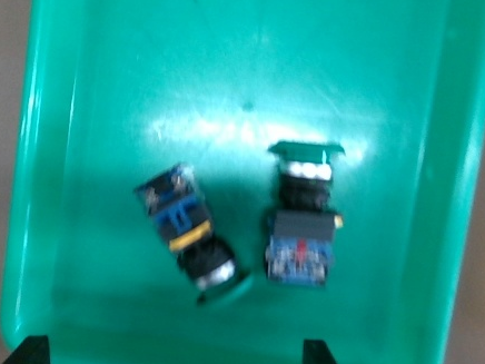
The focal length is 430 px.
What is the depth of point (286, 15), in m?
0.25
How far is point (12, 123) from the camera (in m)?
0.26
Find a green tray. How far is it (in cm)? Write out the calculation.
Position in the image: (50, 179)
Opposite edges: (20, 126), (477, 173)
Size in pixels = √((477 - 20)² + (173 - 126)²) = 459 px
True size ≈ 25.1 cm
Depth = focal length · true size / size in pixels = 430 · 25.1 / 459 = 23.5 cm
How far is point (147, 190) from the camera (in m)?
0.23
